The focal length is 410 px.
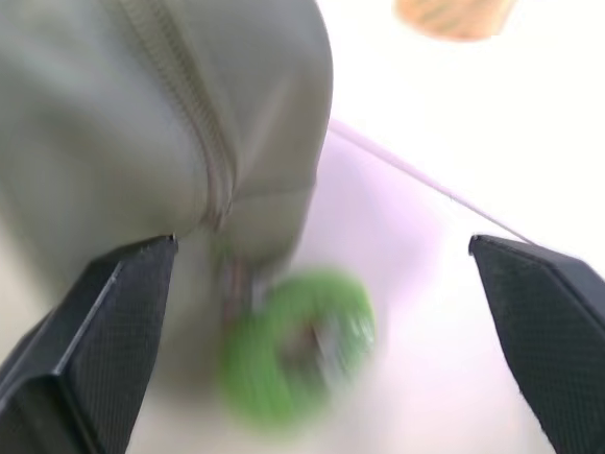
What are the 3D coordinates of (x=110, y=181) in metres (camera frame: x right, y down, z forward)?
(-0.040, -0.010, 0.083)

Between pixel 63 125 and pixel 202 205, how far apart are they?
0.112 ft

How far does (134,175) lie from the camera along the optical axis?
0.084 meters

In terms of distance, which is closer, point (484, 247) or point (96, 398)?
point (96, 398)

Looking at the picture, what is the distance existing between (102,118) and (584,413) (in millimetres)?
98

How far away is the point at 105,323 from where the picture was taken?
0.065 metres

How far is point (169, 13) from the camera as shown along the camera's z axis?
0.080 m

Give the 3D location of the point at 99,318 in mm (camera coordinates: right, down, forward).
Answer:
(-32, 14, 63)

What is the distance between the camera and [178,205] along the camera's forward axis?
93mm

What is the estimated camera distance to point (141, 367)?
0.257ft

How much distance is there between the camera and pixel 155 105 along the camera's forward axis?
0.084 metres

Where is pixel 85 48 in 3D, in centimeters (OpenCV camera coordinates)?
(-4.3, -3.5, 7.9)

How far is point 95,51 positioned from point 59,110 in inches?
0.55

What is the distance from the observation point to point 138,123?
0.081 metres

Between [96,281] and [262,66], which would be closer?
[96,281]

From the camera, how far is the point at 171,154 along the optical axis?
0.087m

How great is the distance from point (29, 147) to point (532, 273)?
0.101m

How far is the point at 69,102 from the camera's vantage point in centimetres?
7.6

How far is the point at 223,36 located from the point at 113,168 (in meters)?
0.036

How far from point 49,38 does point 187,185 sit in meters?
0.039
